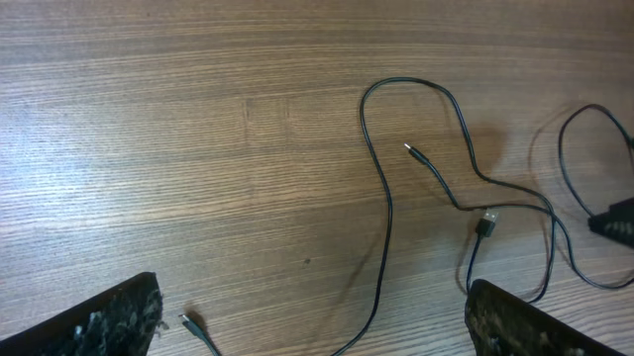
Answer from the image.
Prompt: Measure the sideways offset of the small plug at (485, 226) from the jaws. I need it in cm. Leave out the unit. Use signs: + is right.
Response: +17.6

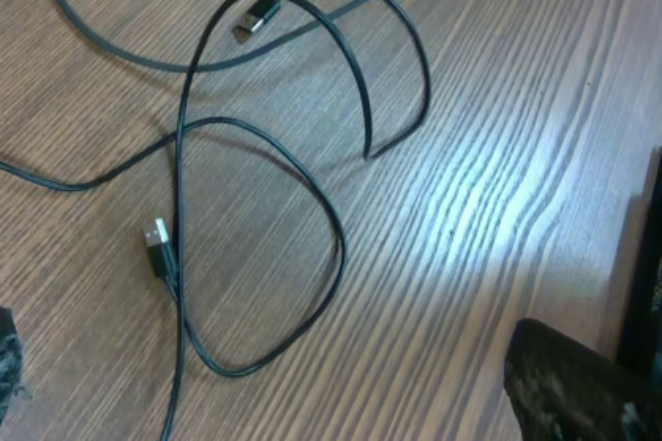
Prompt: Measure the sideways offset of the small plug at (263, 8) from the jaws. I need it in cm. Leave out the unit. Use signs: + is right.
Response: -0.4

